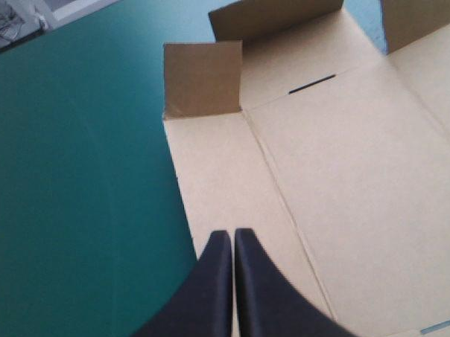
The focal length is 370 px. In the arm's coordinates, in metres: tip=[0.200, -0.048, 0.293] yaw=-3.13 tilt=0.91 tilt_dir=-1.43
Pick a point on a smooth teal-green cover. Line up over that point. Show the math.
Smooth teal-green cover: pixel (92, 247)
Going straight down, the gripper lands at: (278, 331)
Gap right in the picture ≈ -0.192 m
Gap up in the picture ≈ 0.092 m
Picture right, in the arm's axes = (cos(yaw), sin(yaw)) = (cos(-3.13), sin(-3.13)) = (-1.000, -0.012)
Picture up, in the arm's axes = (-sin(yaw), cos(yaw)) = (0.012, -1.000)
Move = gap right * picture right + gap up * picture up = -0.192 * (-1.000, -0.012) + 0.092 * (0.012, -1.000) = (0.193, -0.090) m
New position = tip + move = (0.200, -0.048) + (0.193, -0.090) = (0.393, -0.138) m
Distance to move = sqrt(0.193^2 + (-0.090)^2) = 0.213 m
Lined up before moving (within 0.02 m)? 0.213 >= 0.02, so no
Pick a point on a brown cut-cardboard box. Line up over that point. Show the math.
Brown cut-cardboard box: pixel (344, 169)
Going straight down, the gripper lands at: (278, 331)
Gap right in the picture ≈ 0.081 m
Gap up in the picture ≈ 0.145 m
Picture right, in the arm's axes = (cos(yaw), sin(yaw)) = (cos(-3.13), sin(-3.13)) = (-1.000, -0.012)
Picture up, in the arm's axes = (-sin(yaw), cos(yaw)) = (0.012, -1.000)
Move = gap right * picture right + gap up * picture up = 0.081 * (-1.000, -0.012) + 0.145 * (0.012, -1.000) = (-0.079, -0.146) m
New position = tip + move = (0.200, -0.048) + (-0.079, -0.146) = (0.121, -0.194) m
Distance to move = sqrt((-0.079)^2 + (-0.146)^2) = 0.166 m
Lined up before moving (within 0.02 m)? 0.166 >= 0.02, so no
